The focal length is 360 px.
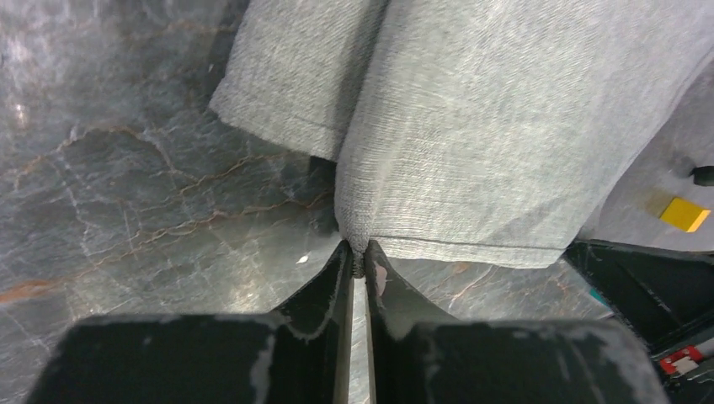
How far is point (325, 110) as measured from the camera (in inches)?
4.80

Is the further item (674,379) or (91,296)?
(674,379)

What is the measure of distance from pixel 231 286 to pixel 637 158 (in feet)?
0.95

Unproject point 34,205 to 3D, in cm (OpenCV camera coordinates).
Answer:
(-8.6, 0.1, 9.4)

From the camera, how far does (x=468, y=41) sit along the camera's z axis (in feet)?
0.44

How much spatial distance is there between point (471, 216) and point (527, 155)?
0.140 ft

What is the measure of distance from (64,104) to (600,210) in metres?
0.30

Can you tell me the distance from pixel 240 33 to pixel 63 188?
0.205 feet

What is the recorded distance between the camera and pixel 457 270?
21.7 cm

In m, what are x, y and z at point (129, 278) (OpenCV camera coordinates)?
(-0.076, 0.024, 0.117)

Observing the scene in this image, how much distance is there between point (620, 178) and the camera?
0.882 feet

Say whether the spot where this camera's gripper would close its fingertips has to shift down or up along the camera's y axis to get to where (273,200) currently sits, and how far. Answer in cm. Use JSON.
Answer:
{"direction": "up", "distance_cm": 1.9}

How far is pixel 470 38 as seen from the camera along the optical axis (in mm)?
135

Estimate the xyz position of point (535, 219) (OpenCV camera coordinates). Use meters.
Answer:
(0.103, 0.010, 0.217)

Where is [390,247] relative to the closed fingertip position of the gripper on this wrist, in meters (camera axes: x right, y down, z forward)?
(0.014, 0.001, 0.016)

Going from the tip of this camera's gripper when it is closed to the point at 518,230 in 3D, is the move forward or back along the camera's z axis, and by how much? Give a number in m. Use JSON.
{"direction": "forward", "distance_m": 0.064}

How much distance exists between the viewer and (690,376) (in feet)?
0.65

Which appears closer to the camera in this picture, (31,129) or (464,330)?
(464,330)

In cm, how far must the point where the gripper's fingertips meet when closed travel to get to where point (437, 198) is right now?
4.5

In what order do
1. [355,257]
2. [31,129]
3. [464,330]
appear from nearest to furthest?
[464,330] → [31,129] → [355,257]

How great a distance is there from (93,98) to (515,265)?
9.02 inches

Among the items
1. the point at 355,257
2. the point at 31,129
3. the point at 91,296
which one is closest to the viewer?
the point at 31,129

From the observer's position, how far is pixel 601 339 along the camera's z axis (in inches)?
1.26

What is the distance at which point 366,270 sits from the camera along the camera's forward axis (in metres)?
0.12

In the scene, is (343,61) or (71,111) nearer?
(71,111)

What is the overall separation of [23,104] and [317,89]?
0.07 metres

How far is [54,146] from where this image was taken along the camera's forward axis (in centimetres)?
9.0
